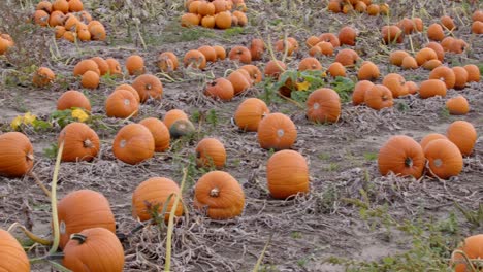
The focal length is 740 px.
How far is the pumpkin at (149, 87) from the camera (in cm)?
789.8
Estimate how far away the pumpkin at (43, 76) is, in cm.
842.2
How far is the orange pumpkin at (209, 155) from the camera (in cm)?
580.5
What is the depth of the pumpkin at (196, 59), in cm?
925.8
